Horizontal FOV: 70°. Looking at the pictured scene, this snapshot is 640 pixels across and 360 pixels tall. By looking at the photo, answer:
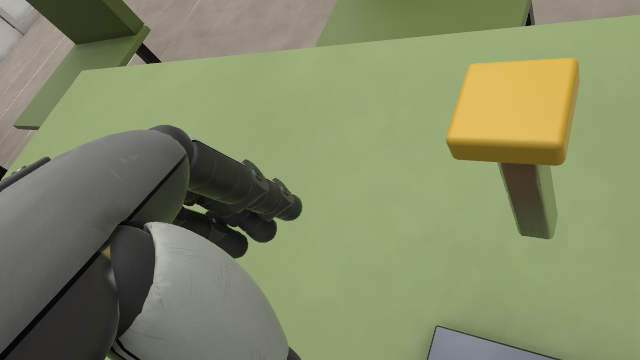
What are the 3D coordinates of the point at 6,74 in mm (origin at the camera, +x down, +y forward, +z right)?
(-865, 3723, -2569)

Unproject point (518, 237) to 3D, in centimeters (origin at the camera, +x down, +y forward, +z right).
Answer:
(4.5, 35.4, 15.5)

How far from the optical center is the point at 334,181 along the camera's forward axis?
1.548ft

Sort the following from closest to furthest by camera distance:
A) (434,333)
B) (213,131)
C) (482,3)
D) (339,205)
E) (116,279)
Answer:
(116,279) < (434,333) < (339,205) < (213,131) < (482,3)

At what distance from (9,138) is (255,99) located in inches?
119.57

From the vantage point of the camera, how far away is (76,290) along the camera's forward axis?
61 millimetres

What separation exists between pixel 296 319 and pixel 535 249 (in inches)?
8.16

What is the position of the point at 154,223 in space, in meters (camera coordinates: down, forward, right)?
(0.008, 0.080, -0.029)

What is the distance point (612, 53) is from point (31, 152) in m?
0.928

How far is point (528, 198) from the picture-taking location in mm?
215

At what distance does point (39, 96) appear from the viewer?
182.4cm

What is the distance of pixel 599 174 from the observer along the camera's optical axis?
1.152ft

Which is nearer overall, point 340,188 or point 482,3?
point 340,188

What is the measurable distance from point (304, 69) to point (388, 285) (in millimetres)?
329

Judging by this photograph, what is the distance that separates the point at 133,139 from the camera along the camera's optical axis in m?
0.097

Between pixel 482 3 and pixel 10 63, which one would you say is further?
pixel 10 63

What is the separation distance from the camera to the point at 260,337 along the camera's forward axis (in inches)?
3.24

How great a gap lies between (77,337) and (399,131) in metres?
0.430

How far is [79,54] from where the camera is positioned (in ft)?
6.131

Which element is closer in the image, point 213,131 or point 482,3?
point 213,131

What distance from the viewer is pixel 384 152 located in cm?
46.2

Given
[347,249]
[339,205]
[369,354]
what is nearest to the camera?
[369,354]

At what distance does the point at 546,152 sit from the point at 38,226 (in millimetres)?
154
